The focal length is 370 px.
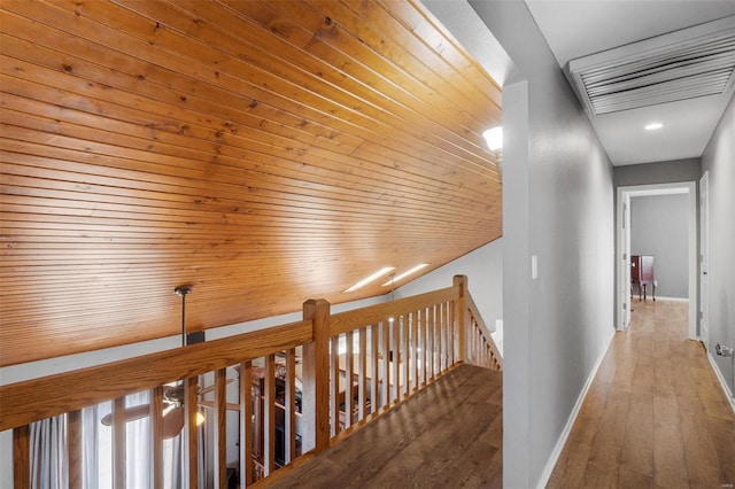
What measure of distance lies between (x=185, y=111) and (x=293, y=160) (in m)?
0.69

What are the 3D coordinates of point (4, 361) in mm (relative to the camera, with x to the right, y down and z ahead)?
(-3416, 1096, 3498)

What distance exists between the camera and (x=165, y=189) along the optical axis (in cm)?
209

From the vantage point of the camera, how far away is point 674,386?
2.94 m

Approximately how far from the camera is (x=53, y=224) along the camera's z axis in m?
2.02

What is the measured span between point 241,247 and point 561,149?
8.08ft

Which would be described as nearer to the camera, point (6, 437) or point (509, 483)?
point (509, 483)

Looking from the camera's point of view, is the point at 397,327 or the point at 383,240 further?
the point at 383,240

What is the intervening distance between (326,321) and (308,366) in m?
0.24

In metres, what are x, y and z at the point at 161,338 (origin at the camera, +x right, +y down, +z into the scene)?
(-2.60, 1.18, 4.70)

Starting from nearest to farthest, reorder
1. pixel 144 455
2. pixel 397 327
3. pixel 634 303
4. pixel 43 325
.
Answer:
1. pixel 397 327
2. pixel 43 325
3. pixel 144 455
4. pixel 634 303

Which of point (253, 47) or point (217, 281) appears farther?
point (217, 281)

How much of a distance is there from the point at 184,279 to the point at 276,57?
7.94ft

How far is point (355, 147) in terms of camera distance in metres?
2.37

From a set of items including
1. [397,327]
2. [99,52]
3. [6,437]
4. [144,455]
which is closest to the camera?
[99,52]

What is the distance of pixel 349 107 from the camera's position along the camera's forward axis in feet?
6.58

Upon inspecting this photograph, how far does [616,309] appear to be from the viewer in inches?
186

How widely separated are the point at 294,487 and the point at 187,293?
2.47 metres

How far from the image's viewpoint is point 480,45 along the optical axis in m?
1.32

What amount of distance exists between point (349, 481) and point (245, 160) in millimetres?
1745

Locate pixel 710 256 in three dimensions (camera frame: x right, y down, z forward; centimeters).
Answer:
(326, 11, 354)

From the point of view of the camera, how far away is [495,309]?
7133mm

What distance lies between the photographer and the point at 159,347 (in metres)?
4.80
